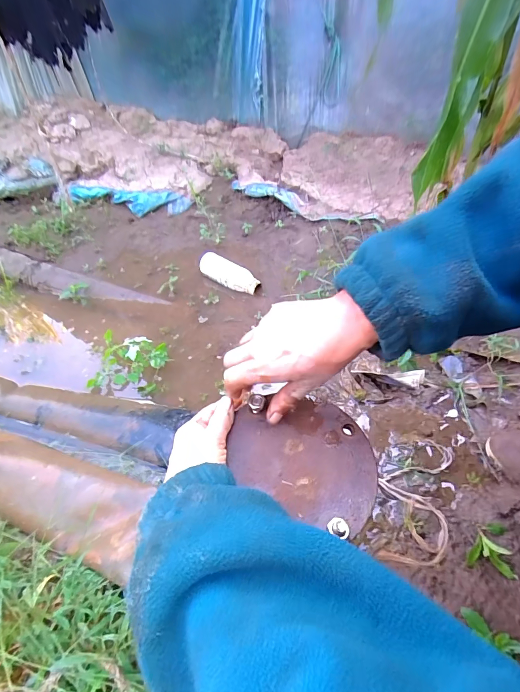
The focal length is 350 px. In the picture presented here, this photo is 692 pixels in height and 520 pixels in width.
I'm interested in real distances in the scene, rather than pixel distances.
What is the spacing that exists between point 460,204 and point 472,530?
1.495 ft

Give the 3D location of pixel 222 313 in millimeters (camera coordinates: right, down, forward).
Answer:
(-100, -86, 927)

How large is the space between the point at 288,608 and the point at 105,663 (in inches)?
12.96

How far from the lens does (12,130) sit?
1.642 metres

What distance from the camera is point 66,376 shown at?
80.4cm

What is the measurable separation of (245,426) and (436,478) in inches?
15.17

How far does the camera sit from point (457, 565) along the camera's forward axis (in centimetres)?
45.7

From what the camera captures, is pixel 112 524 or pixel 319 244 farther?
pixel 319 244

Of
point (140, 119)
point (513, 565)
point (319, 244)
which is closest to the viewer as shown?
point (513, 565)

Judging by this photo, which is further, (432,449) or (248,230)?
(248,230)

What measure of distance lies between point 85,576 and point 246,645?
1.473 feet

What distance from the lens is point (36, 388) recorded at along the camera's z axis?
0.778 m

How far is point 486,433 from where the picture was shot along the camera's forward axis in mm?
581

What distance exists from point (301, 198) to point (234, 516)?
4.142 feet

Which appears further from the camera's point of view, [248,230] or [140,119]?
[140,119]

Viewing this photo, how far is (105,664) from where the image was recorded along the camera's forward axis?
1.212ft

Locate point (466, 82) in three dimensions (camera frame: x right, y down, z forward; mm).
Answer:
(296, -379, 499)

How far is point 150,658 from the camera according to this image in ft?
0.615

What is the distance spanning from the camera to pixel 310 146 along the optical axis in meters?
1.442

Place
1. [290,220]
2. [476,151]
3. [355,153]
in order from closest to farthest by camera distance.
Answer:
[476,151] < [290,220] < [355,153]

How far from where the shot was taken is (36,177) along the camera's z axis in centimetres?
142.9

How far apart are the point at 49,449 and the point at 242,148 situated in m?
1.385

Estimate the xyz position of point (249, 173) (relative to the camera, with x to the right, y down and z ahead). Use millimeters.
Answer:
(-41, -684, 1378)
